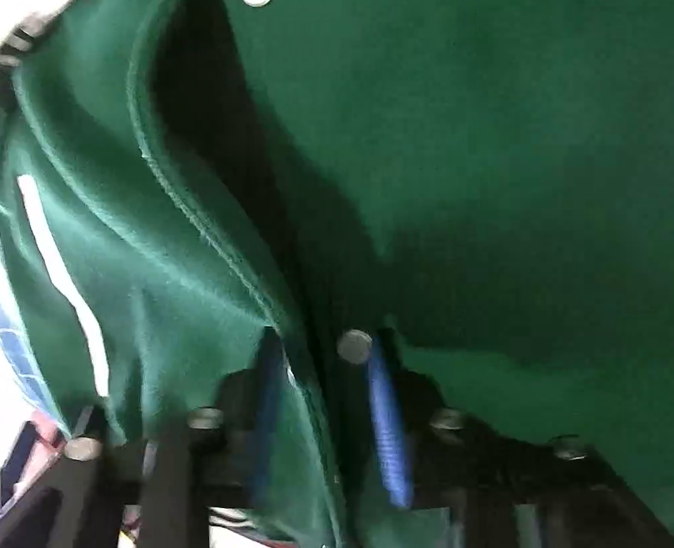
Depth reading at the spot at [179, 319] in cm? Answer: 15.9 cm
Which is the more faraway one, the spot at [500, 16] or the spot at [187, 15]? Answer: The spot at [187, 15]
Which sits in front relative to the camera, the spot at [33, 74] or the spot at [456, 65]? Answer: The spot at [456, 65]
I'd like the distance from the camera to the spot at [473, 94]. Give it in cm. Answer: 9.2 cm
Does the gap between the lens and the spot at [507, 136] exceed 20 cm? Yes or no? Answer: No
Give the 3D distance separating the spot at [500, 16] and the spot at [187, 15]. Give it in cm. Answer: 9.3 cm
